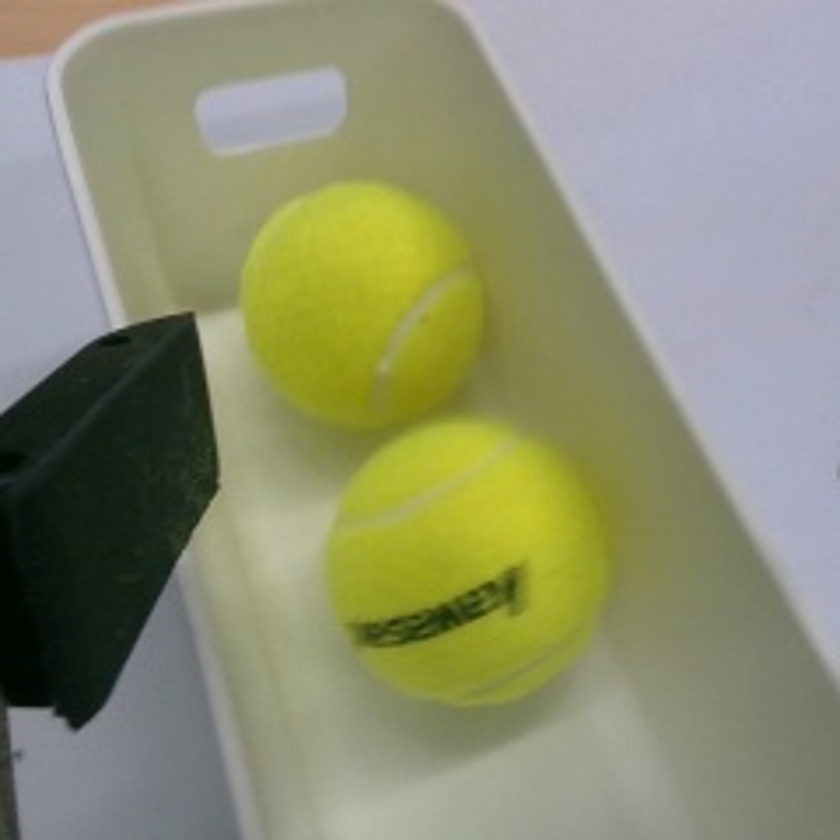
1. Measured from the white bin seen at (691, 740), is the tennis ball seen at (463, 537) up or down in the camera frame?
up
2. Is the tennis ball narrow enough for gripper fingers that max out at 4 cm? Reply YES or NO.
NO
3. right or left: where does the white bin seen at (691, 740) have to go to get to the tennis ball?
left
